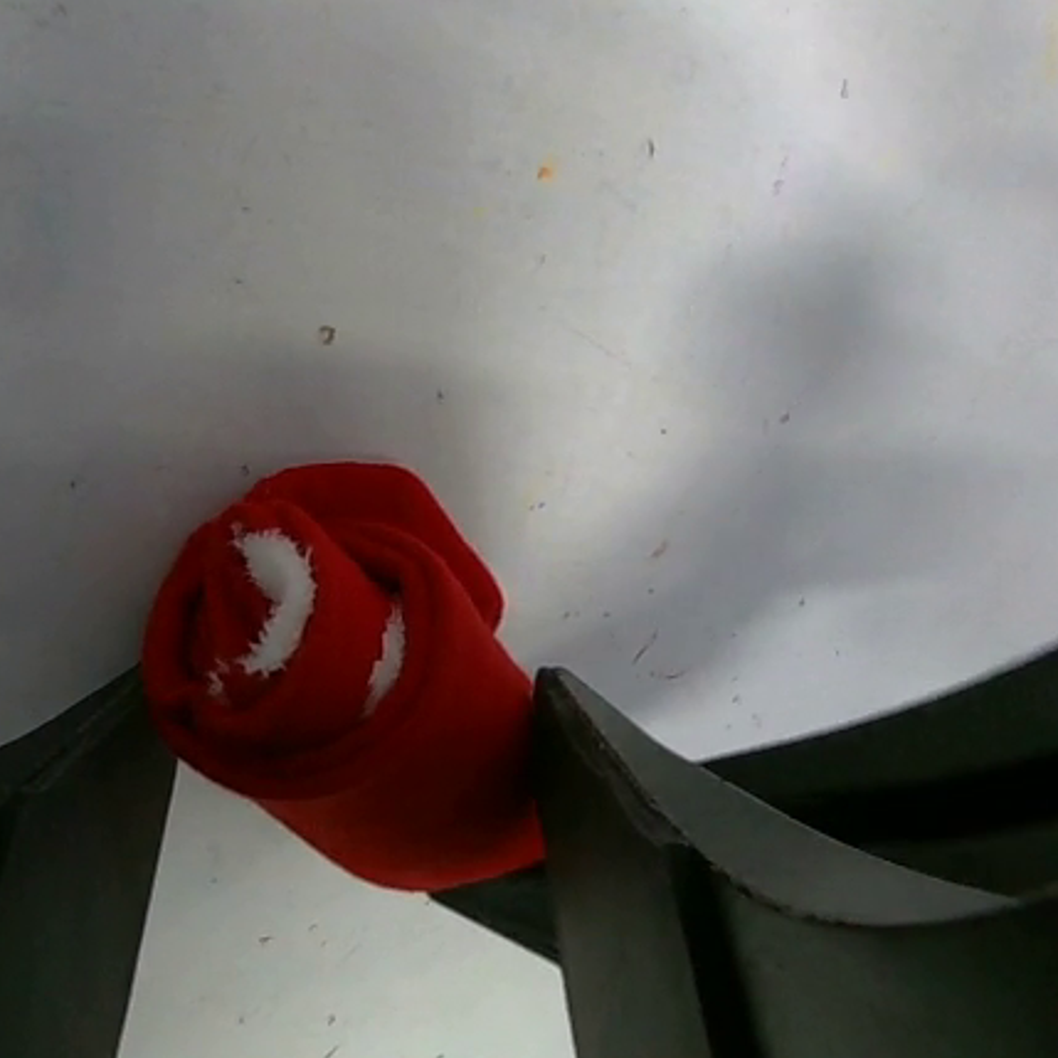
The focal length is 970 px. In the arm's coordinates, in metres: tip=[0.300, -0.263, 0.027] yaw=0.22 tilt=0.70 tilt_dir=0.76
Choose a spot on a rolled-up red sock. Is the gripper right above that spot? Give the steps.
Rolled-up red sock: at (326, 667)
Where the gripper would land: (292, 627)
Error right in the image ≈ -0.016 m (measured parallel to the ground, though from here the point appears right of the landing spot)
Error up in the image ≈ 0.021 m (measured parallel to the ground, though from here the point appears below the landing spot)
Image right, in the arm's axes = (cos(yaw), sin(yaw)) = (cos(0.22), sin(0.22)) = (0.976, 0.218)
Image up, in the arm's axes = (-sin(yaw), cos(yaw)) = (-0.218, 0.976)
Move = error right × image right + error up × image up = -0.016 × (0.976, 0.218) + 0.021 × (-0.218, 0.976) = (-0.020, 0.017) m
New position = tip + move = (0.300, -0.263) + (-0.020, 0.017) = (0.280, -0.246) m
Length of the move = √((-0.020)² + 0.017²) = 0.026 m
Lined up (within 0.02 m)? 0.026 ≥ 0.02, so no
